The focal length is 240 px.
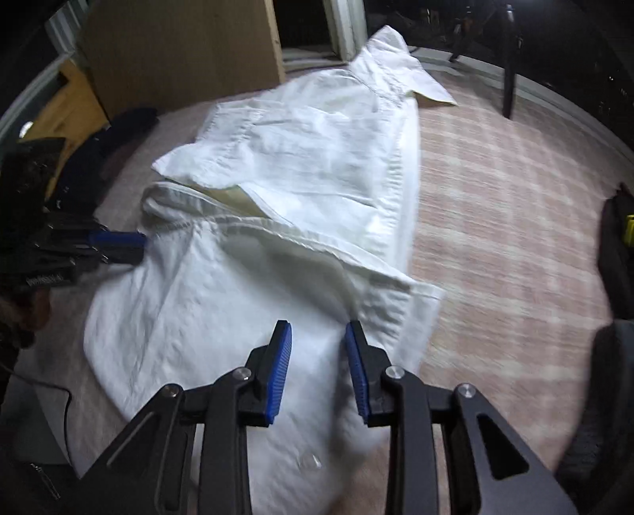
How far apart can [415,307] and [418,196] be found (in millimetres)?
95

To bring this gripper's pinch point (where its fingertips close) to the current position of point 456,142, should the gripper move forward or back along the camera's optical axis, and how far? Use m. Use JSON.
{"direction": "forward", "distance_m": 0.054}

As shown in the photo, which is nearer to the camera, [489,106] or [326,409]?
[326,409]

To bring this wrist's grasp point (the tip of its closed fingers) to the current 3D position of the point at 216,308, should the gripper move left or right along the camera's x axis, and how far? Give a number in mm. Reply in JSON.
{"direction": "left", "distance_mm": 57}

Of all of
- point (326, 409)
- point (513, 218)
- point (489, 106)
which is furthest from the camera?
point (489, 106)

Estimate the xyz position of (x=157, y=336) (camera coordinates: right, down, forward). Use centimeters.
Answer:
(-9.4, 4.2, 11.9)

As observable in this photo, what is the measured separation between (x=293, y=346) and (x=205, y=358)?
0.049 metres

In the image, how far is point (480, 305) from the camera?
0.125 metres

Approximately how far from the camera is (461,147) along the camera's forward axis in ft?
0.591

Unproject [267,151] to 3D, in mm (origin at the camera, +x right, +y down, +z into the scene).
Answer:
(-39, -94, 180)

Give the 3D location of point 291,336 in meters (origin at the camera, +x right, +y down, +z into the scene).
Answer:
(-0.012, 0.035, 0.119)

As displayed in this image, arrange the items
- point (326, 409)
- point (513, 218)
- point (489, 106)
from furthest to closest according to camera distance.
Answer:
point (489, 106) → point (513, 218) → point (326, 409)

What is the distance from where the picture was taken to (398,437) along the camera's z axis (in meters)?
0.050

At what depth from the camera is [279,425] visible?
10.0 centimetres

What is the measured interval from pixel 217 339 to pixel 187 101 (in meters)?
0.442

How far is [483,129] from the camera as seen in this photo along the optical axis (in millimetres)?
187

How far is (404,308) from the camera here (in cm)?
11.0

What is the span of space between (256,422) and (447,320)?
11.6 centimetres

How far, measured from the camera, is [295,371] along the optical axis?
11.1 centimetres

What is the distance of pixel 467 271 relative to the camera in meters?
0.135

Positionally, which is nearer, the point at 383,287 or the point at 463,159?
the point at 383,287

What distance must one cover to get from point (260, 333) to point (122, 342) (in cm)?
10.9

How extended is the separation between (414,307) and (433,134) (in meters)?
0.183

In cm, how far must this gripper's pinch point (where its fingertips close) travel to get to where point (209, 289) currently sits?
6.7

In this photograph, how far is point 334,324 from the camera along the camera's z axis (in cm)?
12.0

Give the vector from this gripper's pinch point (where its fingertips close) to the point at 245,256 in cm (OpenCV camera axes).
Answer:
(-4.1, -4.2, 0.5)
